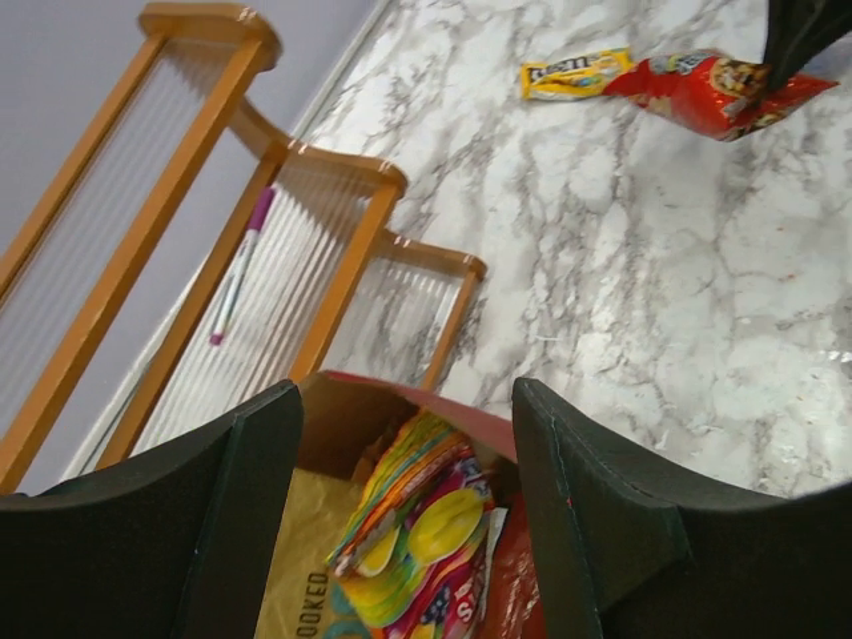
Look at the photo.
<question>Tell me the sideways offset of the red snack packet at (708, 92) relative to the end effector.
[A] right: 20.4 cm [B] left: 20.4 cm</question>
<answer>A</answer>
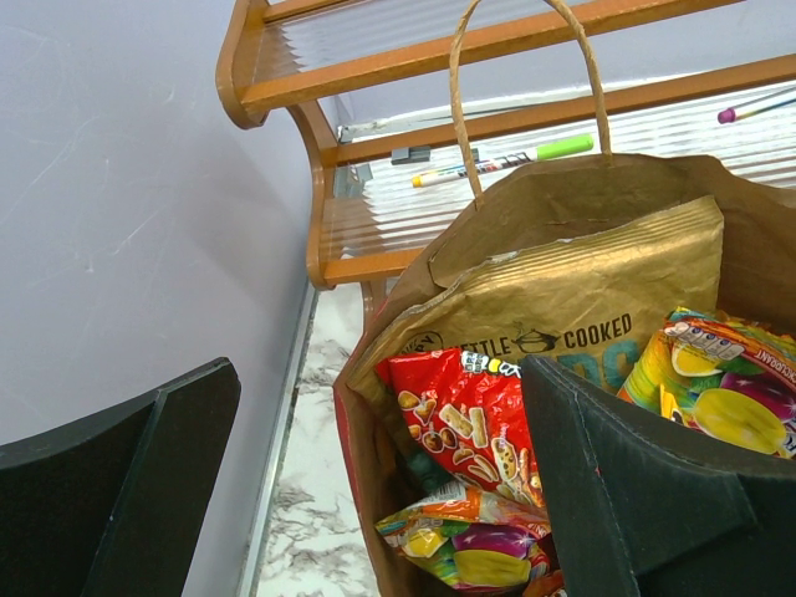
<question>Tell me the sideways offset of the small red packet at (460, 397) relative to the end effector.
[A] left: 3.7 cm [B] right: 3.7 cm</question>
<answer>B</answer>
